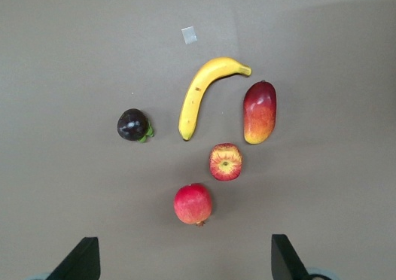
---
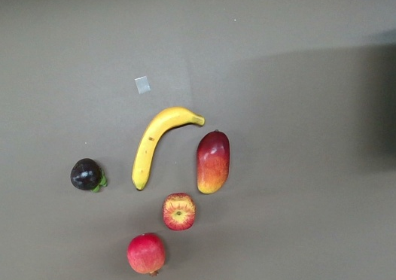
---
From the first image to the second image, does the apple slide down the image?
yes

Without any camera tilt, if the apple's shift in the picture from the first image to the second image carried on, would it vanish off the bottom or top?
bottom

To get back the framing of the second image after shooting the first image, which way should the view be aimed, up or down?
up

